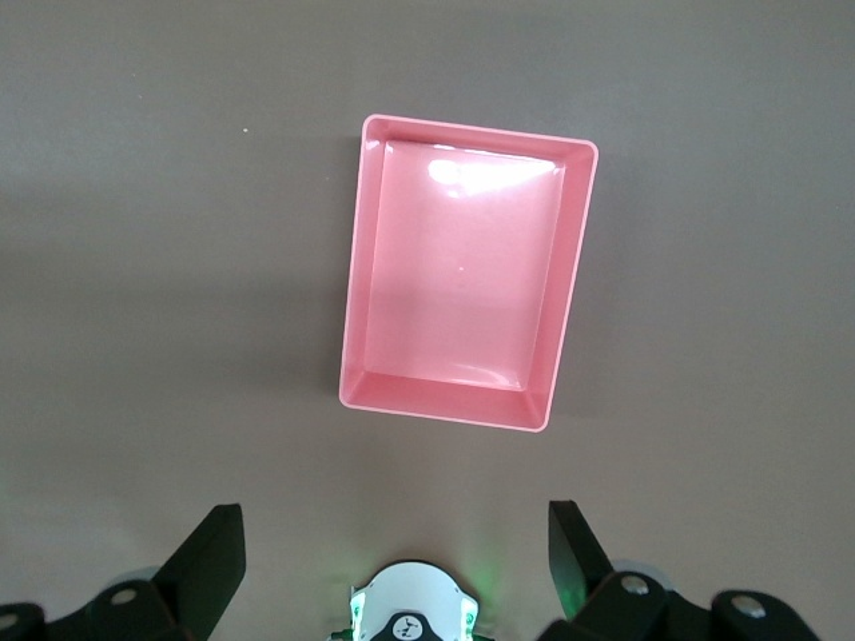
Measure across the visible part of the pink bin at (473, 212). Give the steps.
Real size ≈ 24.4 cm
Edge pixels: (352, 259), (572, 287)
Size in the image = √((572 - 352)² + (287 - 259)²) = 222 px
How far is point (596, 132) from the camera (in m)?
0.61
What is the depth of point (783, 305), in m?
0.64
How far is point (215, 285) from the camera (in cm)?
67.2
